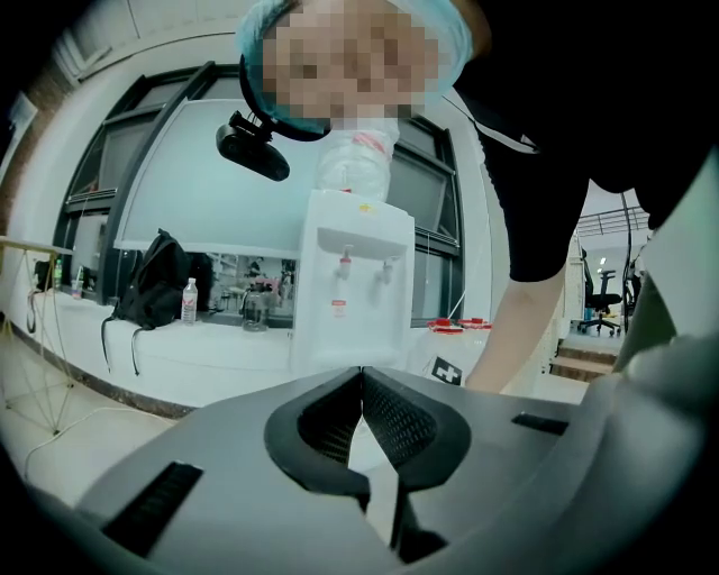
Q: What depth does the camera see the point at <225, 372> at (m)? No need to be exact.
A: 0.52 meters
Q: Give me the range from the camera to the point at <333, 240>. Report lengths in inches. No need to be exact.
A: 16 inches
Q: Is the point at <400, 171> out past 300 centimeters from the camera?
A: Nope
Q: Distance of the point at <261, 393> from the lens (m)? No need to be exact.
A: 0.07 meters
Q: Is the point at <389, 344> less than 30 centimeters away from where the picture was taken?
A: Nope
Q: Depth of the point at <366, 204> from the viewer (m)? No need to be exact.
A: 0.43 meters
